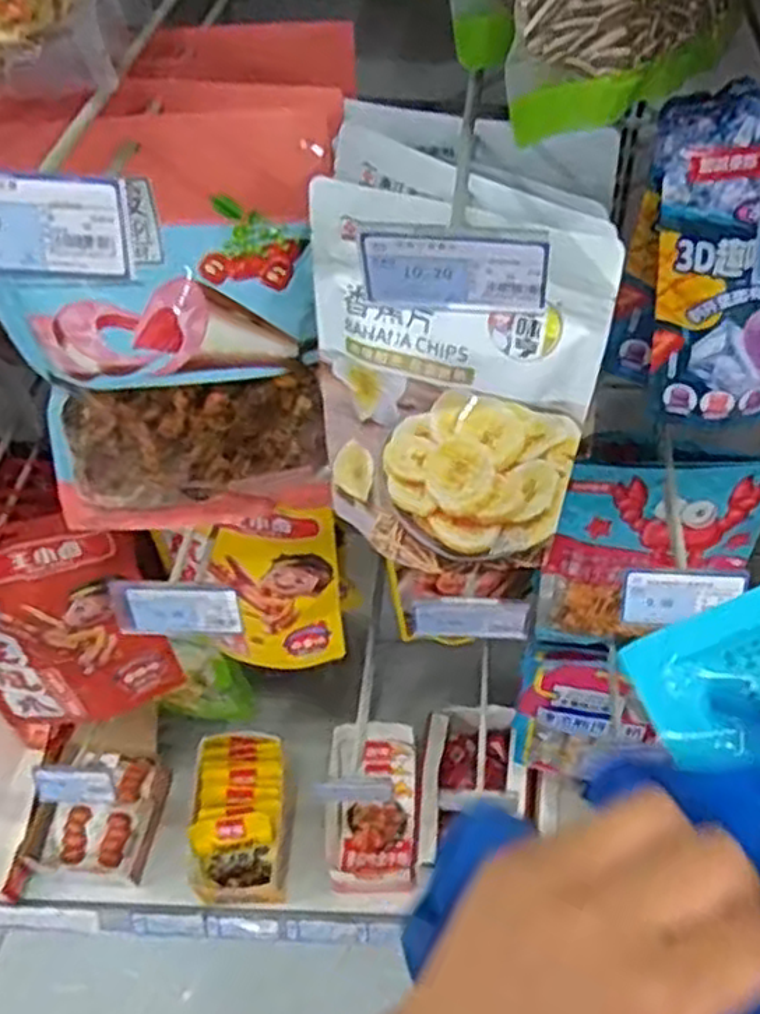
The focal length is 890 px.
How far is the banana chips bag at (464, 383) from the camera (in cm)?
50.1
